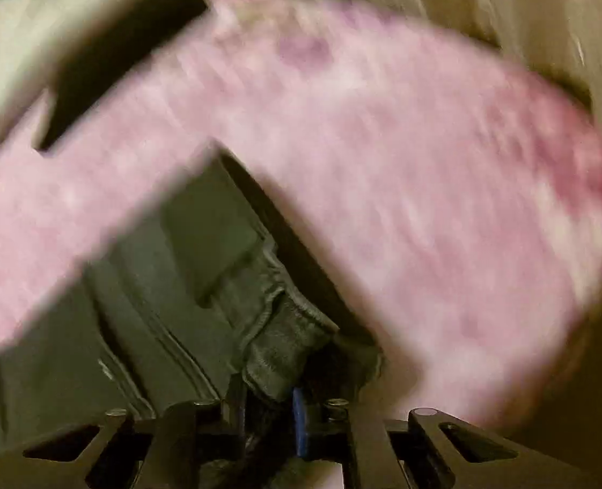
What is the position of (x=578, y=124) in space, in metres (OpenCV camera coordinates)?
(0.205, -0.094, 0.236)

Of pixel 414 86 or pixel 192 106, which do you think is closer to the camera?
pixel 414 86

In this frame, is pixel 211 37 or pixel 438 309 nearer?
pixel 438 309

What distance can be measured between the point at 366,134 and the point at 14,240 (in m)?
0.570

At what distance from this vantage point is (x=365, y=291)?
0.783 feet

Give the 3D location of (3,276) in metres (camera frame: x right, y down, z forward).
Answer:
(-0.462, 0.037, 0.500)

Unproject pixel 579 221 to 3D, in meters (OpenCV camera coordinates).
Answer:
(0.170, -0.019, 0.203)

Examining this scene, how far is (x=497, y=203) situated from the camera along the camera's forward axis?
0.231 m

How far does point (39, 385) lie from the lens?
263 millimetres

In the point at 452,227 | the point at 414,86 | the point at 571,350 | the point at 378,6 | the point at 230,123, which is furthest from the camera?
the point at 378,6

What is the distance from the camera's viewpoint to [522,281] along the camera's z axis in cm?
20.1

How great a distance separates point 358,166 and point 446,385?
0.168 meters

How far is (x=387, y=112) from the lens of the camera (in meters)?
0.308

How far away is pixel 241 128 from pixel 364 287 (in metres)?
0.223

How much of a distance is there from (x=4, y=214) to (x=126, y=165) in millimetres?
374

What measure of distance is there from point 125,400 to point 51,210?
1.392 feet

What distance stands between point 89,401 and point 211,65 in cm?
43.0

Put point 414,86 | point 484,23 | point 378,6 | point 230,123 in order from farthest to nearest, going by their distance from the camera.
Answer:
1. point 378,6
2. point 484,23
3. point 230,123
4. point 414,86

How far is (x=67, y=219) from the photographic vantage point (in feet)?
1.553

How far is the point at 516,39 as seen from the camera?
0.780 m

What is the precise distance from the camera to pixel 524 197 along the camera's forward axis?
0.225 m

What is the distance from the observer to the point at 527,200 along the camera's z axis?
0.733 feet
